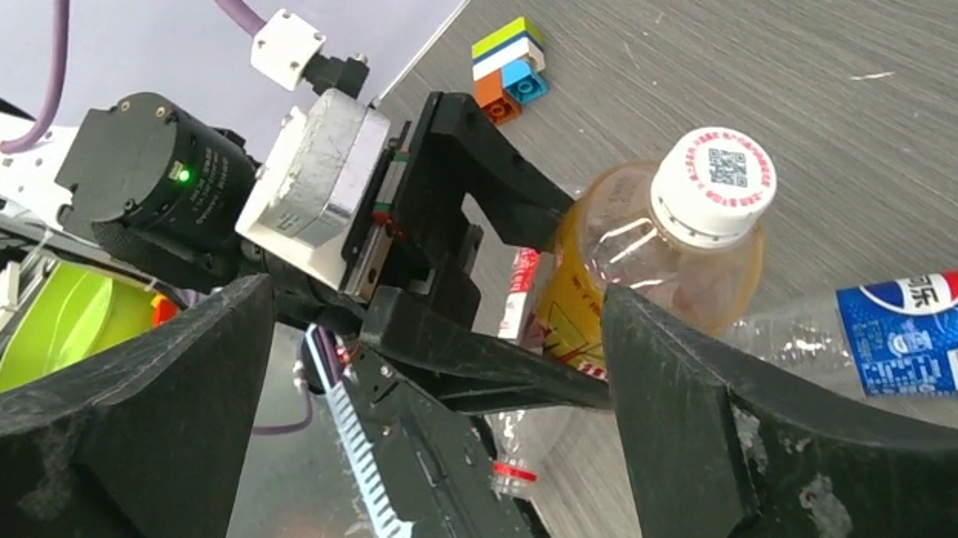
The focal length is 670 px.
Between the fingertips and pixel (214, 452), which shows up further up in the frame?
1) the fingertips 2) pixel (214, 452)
1
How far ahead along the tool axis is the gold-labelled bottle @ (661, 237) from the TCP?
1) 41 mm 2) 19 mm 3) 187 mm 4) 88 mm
1
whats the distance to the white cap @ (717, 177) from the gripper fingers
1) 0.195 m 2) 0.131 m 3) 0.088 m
3
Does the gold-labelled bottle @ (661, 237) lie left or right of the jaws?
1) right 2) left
1
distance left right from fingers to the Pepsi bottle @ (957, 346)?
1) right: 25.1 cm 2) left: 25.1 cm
1
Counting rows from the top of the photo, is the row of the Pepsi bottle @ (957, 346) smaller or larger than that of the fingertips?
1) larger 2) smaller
1
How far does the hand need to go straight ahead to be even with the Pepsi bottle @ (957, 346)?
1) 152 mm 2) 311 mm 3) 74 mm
3
